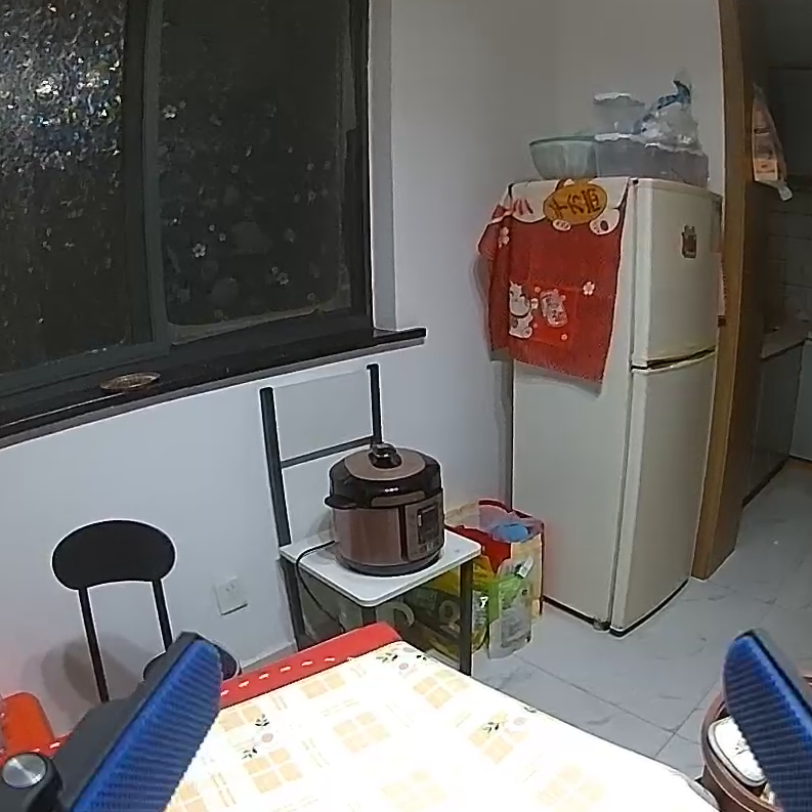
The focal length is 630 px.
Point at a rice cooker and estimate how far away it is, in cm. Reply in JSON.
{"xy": [385, 498], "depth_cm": 140.8}
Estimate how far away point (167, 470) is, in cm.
136.8
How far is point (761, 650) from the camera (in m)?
0.100
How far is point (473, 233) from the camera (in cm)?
191.2
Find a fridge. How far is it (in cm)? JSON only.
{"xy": [613, 457], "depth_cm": 177.0}
